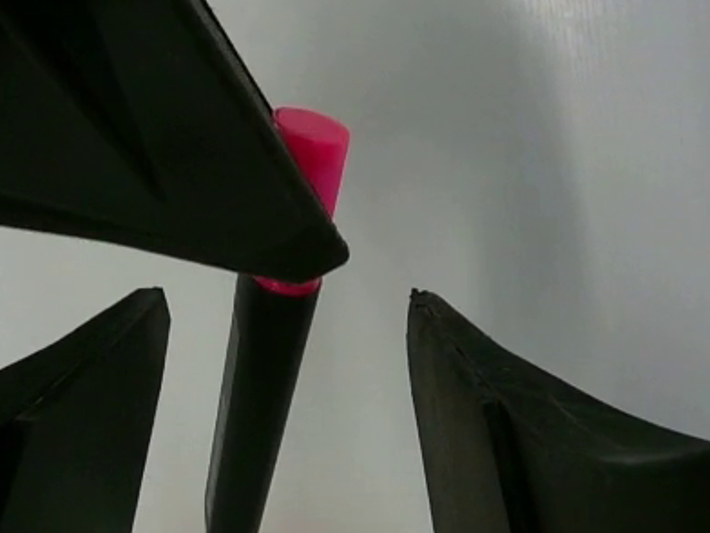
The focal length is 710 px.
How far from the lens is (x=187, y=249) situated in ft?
0.420

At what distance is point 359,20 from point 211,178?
9.63 inches

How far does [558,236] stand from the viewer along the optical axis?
1.110ft

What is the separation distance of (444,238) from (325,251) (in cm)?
23.0

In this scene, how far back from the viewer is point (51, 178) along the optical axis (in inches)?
4.62

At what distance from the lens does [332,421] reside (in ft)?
1.352

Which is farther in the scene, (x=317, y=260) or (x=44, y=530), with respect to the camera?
(x=317, y=260)

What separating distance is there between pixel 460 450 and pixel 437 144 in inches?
10.33

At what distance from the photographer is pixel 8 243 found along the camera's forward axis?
18.49 inches

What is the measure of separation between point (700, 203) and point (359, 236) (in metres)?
0.160

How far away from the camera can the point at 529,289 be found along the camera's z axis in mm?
350

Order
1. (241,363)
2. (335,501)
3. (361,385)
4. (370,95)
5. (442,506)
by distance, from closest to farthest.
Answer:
1. (442,506)
2. (241,363)
3. (370,95)
4. (361,385)
5. (335,501)

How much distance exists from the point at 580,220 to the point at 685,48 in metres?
0.085

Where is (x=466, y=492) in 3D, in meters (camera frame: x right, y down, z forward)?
(0.015, 0.030, 0.098)

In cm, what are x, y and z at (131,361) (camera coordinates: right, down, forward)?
(-3.9, 1.6, 12.3)

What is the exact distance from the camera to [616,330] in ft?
1.119

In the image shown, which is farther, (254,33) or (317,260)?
(254,33)

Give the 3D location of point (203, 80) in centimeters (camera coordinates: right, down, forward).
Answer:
(-2.5, -3.1, 11.5)

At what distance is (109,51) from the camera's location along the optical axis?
110 millimetres

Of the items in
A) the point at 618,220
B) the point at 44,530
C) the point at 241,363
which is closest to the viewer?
the point at 44,530

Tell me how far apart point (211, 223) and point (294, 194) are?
16 millimetres

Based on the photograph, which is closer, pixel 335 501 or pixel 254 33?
pixel 254 33

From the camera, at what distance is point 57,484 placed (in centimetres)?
8.9
